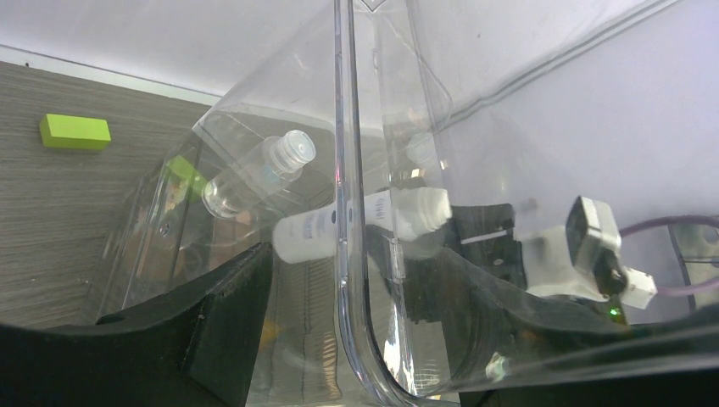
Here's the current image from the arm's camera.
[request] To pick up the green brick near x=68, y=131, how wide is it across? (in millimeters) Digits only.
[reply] 30
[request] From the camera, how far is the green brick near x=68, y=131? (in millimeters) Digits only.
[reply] 349
